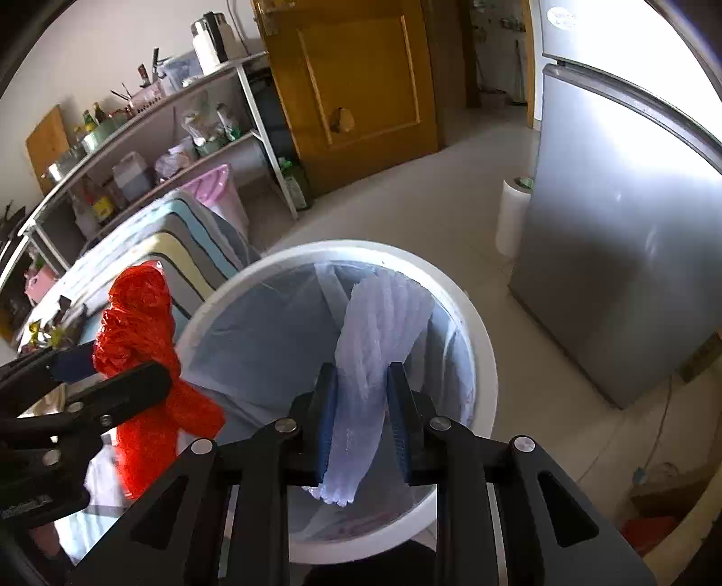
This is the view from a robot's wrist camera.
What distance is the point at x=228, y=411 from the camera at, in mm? 224 millimetres
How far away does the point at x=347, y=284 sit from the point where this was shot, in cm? 25.4 centimetres
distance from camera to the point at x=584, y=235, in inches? 14.7 inches
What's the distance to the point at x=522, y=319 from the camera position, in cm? 65.6 centimetres
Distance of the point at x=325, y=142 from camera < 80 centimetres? no
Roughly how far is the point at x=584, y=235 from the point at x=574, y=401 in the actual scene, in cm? 39.1 centimetres
